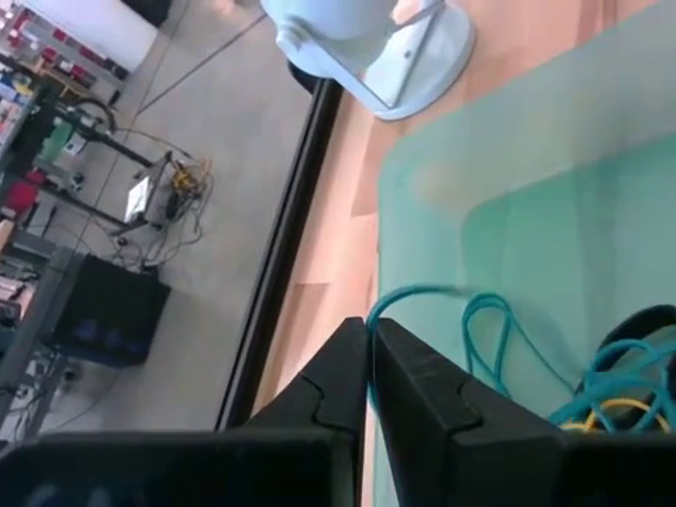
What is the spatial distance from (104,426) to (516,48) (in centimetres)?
279.9

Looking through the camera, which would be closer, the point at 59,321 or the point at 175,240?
the point at 59,321

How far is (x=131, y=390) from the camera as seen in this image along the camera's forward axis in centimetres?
241.6

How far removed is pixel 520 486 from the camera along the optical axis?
0.042 metres

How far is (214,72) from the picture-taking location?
142.42 inches

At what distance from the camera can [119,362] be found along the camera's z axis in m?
2.412

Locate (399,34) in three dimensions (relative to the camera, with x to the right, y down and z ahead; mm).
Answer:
(52, -186, 390)

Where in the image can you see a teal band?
(493, 338)

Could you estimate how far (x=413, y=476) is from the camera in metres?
0.073

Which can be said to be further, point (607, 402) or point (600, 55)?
point (600, 55)

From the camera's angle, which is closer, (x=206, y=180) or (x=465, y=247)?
(x=465, y=247)

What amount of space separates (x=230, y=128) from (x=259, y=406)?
2.815 m

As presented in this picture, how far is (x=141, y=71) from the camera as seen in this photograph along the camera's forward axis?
15.974 ft

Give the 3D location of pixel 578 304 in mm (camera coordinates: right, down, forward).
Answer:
(112, 24, 214)

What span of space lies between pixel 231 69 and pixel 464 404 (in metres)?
3.664

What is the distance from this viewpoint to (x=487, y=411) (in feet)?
0.207

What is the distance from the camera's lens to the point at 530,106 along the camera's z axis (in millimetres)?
217

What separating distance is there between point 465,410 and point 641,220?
0.194 metres
